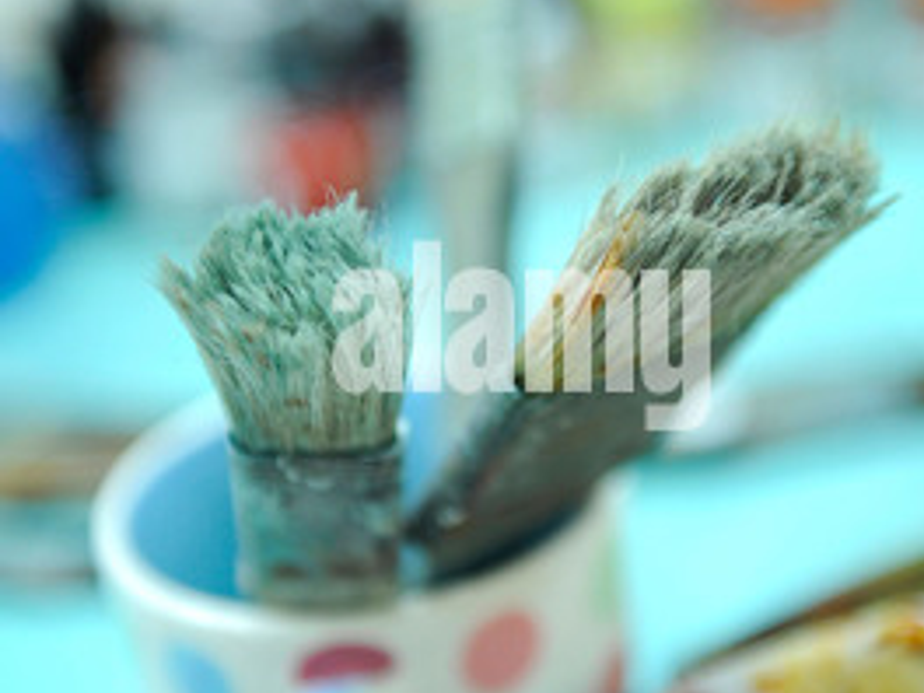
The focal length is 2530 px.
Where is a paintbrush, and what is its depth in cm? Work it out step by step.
Position in the image: (607, 306)
Opposite edges: (428, 561), (831, 131)
Size in pixels = √((831 - 428)² + (561 - 131)²) = 589 px
Actual size ≈ 7.9 cm
Distance from the camera = focal length × actual size / size in pixels = 2530 × 7.9 / 589 = 33.9 cm
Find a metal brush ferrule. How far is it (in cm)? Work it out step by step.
Position in the image: (316, 526)
Opposite edges: (236, 505), (397, 547)
Size in pixels = √((397 - 236)² + (547 - 505)²) = 166 px
Actual size ≈ 2.4 cm
Distance from the camera = focal length × actual size / size in pixels = 2530 × 2.4 / 166 = 36.6 cm
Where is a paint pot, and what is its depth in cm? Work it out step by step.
Position in the image: (334, 670)
Opposite edges: (124, 614), (621, 677)
Size in pixels = √((621 - 124)² + (677 - 614)²) = 501 px
Actual size ≈ 8.0 cm
Distance from the camera = focal length × actual size / size in pixels = 2530 × 8.0 / 501 = 40.4 cm
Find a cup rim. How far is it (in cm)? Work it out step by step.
Position in the image: (246, 614)
Opposite edges: (92, 523), (568, 544)
Size in pixels = √((568 - 92)² + (544 - 523)²) = 476 px
Actual size ≈ 7.9 cm
Distance from the camera = focal length × actual size / size in pixels = 2530 × 7.9 / 476 = 42.0 cm
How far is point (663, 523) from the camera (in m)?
0.55
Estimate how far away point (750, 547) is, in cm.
54.3
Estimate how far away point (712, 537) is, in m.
0.55
